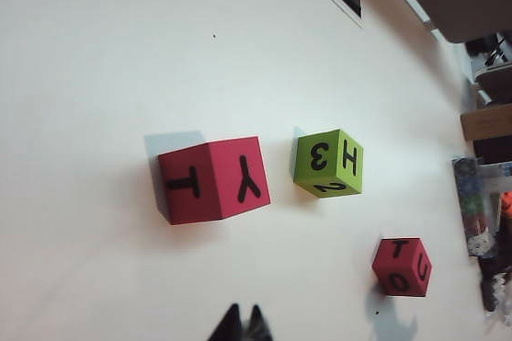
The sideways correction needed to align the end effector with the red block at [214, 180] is 3.6 centimeters to the left.
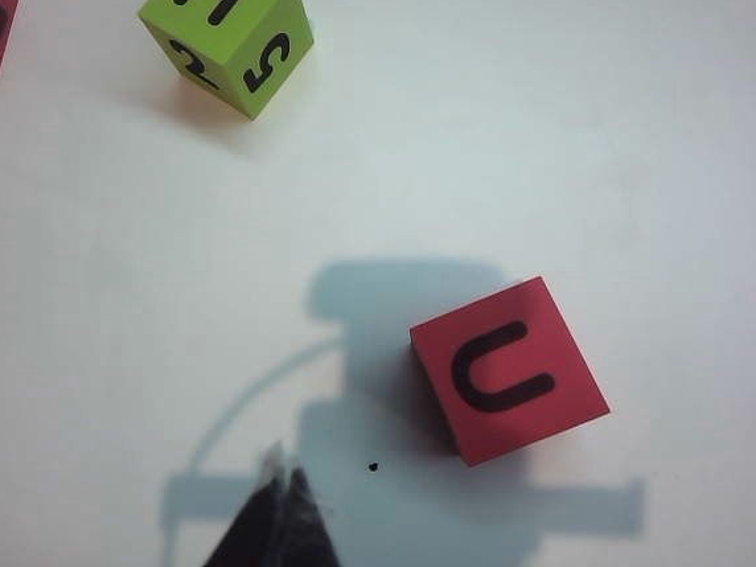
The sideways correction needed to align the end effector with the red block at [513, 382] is 6.5 centimeters to the right.
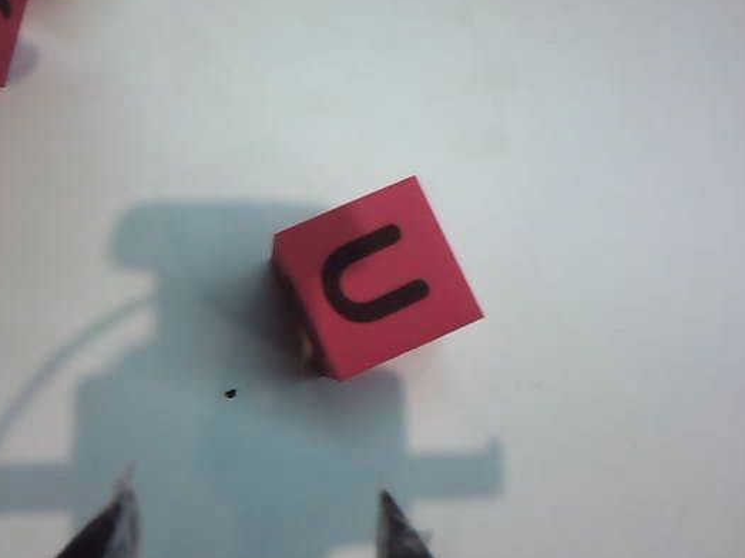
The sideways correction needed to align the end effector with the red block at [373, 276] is 2.5 centimeters to the right.
